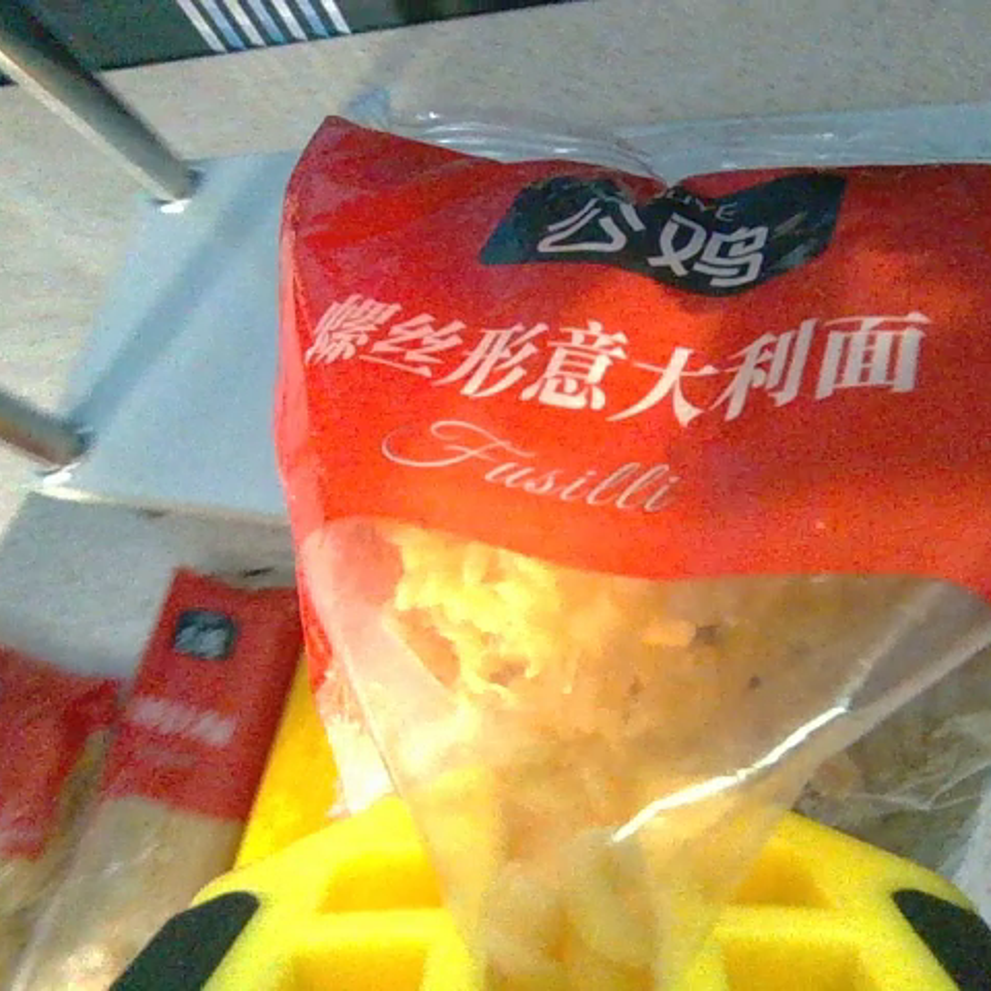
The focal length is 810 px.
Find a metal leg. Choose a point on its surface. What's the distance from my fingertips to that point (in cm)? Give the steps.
Where the fingertips would meet: pixel (570, 804), depth ≈ 9.3 cm
Metal leg: pixel (15, 42), depth ≈ 34.9 cm
Ahead = object depth − fingertip depth = 34.9 − 9.3 = 25.6 cm
Right of the fingertips ≈ -23.8 cm
Down from the fingertips ≈ -23.6 cm
Straight-line distance = √(ahead² + right² + down²) = √(25.6² + (-23.8)² + (-23.6)²) = 42.2 cm
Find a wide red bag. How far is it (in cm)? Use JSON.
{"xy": [672, 475], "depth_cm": 8.8}
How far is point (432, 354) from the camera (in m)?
0.10
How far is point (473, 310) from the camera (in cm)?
11.0
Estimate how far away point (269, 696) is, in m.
0.36
